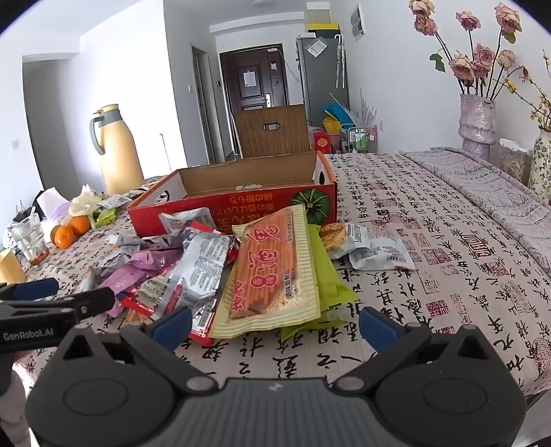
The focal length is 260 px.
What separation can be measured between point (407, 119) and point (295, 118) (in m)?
0.713

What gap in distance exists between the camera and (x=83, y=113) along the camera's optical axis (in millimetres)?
2331

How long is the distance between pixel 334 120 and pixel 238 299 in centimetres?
282.9

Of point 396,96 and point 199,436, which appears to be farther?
point 396,96

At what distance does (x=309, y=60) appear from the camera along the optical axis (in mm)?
2459

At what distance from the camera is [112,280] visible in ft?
0.922

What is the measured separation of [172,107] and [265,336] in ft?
9.821

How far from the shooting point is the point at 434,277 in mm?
249

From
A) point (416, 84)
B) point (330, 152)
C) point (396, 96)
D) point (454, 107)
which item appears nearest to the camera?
point (454, 107)

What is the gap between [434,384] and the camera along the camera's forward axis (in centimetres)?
4.8

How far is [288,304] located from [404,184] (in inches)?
17.30

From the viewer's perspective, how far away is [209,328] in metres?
0.209

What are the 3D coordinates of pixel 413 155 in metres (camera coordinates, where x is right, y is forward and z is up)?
(0.438, 0.696, 0.298)

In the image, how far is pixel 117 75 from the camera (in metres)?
2.114

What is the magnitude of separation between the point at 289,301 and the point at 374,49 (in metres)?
2.209

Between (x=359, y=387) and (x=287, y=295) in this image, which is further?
(x=287, y=295)

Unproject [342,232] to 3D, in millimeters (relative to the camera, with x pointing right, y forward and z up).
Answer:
(78, 295, 18)

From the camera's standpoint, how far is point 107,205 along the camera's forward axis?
1.775 feet

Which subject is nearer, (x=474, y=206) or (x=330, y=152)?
(x=474, y=206)

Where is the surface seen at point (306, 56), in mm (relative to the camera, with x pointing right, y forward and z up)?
(363, 2436, 2313)

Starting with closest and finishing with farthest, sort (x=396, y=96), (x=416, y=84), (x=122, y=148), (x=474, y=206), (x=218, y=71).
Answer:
(x=474, y=206)
(x=122, y=148)
(x=416, y=84)
(x=396, y=96)
(x=218, y=71)

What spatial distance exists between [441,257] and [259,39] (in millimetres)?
5082

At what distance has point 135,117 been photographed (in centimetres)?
243.4
